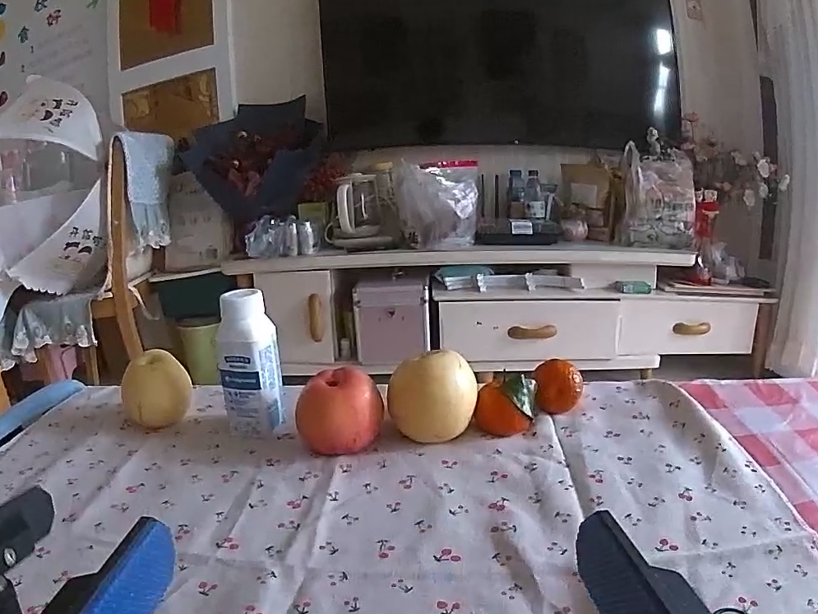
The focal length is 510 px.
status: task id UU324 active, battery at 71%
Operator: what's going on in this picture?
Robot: a gripper is facing a table with a patterned cloth, where some fruit and a white bottle are lined up in front of a tv and a white cabinet.
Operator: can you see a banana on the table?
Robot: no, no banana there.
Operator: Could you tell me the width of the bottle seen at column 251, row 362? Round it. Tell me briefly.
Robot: Best guess: 2in.
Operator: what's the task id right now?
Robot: it's UU324
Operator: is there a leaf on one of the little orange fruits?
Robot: yes, one of them has a green leaf on it.
